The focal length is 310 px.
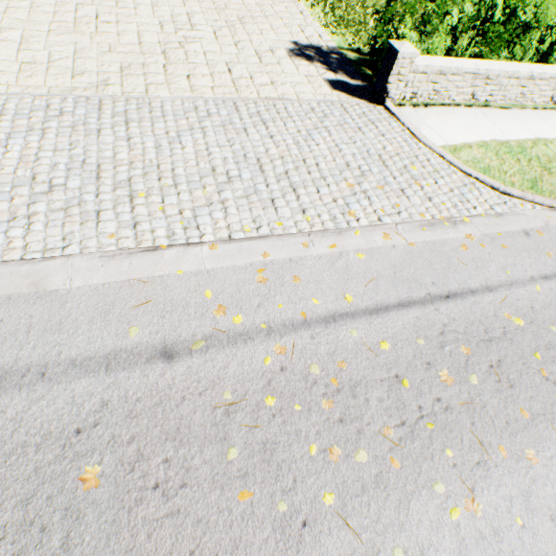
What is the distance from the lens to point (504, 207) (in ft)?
16.5

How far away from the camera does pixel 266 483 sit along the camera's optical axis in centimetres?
240

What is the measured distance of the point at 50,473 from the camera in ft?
7.39

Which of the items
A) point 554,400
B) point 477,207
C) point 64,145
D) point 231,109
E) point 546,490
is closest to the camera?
point 546,490

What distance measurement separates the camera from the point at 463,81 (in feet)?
21.2

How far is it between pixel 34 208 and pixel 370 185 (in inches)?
173

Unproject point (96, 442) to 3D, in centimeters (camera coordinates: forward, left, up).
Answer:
(240, 143, -130)

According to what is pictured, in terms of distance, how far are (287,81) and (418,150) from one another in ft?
9.80

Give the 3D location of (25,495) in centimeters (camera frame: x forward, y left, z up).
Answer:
(216, 179, -155)

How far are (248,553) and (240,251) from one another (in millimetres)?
2773

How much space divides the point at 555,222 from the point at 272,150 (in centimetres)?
479

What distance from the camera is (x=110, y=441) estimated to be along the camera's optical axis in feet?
7.93

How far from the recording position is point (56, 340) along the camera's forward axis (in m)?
2.79

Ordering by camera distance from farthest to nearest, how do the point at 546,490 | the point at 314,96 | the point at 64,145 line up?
the point at 314,96, the point at 64,145, the point at 546,490

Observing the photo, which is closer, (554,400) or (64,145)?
(554,400)

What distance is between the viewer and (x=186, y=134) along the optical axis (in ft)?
15.6

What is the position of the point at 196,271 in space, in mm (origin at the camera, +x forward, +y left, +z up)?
(3433, 898, 63)

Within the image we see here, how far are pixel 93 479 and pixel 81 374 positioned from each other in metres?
0.85

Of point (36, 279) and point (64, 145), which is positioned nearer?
point (36, 279)

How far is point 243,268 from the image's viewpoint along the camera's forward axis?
3.55 m

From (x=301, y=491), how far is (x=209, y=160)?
162 inches

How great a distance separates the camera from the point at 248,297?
3.34 metres
